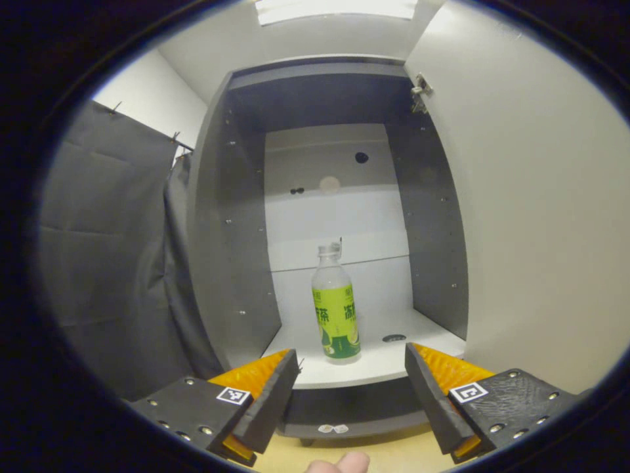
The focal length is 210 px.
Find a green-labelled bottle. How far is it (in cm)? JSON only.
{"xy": [335, 305], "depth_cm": 29.9}
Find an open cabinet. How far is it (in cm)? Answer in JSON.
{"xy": [241, 217], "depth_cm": 36.9}
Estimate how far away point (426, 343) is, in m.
0.331
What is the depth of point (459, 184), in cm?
26.5
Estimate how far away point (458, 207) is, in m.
0.294
